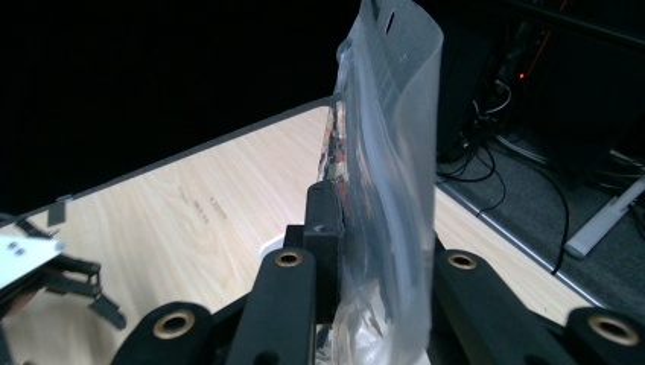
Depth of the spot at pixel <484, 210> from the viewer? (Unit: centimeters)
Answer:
Approximately 140 centimeters.
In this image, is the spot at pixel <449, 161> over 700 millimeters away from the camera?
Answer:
Yes.
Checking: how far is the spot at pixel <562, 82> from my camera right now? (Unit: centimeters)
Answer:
I'd estimate 135 centimeters.
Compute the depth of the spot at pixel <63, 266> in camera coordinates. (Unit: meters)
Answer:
0.32 meters or so.
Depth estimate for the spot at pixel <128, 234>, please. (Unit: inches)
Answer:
Maybe 19 inches.
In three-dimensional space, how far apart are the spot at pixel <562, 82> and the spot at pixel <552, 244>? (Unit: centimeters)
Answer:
They're about 66 centimeters apart.
